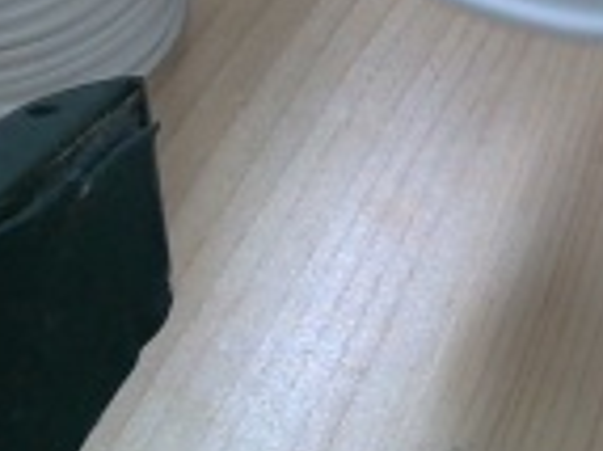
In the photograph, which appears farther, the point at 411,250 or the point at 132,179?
the point at 411,250

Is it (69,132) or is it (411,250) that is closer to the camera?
(69,132)

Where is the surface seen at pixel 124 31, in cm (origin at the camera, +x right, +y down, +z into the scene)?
(-3.8, -4.4, 21.4)

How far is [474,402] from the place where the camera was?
17.1 centimetres

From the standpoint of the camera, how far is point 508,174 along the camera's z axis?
7.75 inches

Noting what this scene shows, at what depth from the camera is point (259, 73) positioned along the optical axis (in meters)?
0.223

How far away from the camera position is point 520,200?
193 mm

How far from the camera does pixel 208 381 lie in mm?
183

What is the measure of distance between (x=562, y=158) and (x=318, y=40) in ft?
0.224

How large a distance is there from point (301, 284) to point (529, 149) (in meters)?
0.058

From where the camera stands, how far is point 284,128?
21.3 cm

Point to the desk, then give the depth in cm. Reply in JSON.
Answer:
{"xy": [499, 326], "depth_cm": 17.8}

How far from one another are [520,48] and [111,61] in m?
0.095

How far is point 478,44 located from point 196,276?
8.6cm

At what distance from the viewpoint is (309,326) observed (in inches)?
7.30

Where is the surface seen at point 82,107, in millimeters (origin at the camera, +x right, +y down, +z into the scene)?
(-20, -11, 92)

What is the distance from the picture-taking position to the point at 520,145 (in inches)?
7.89
